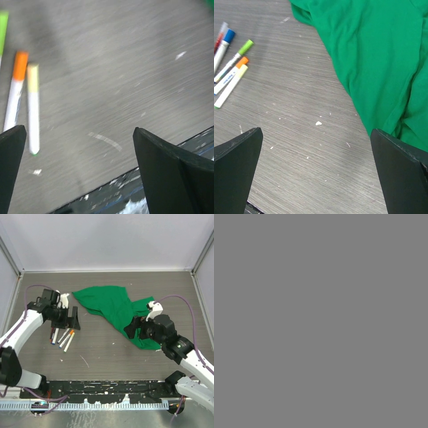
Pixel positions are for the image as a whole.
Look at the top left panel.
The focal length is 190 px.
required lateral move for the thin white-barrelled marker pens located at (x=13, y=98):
Left.
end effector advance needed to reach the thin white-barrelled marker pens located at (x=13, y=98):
6.6 cm.
